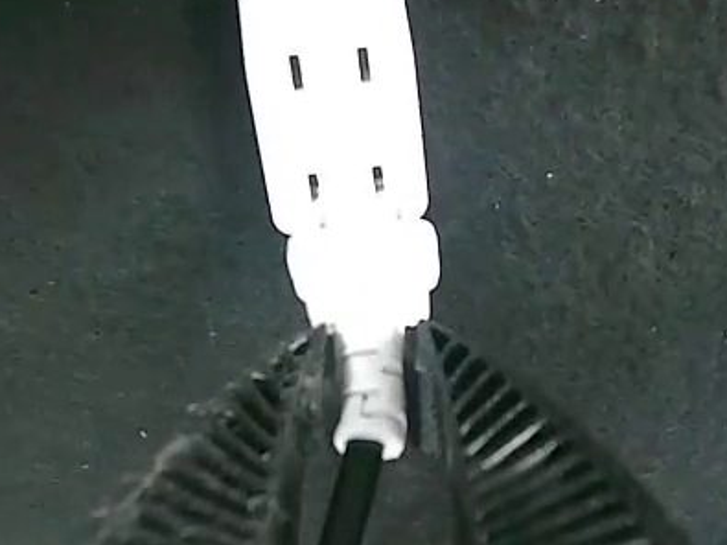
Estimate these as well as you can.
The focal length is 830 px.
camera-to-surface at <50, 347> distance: 7.3 inches
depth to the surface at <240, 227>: 7.0 inches
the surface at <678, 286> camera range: 7.4 inches
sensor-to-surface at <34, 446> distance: 7.7 inches
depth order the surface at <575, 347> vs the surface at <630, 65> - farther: The surface at <575, 347>
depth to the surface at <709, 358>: 7.8 inches
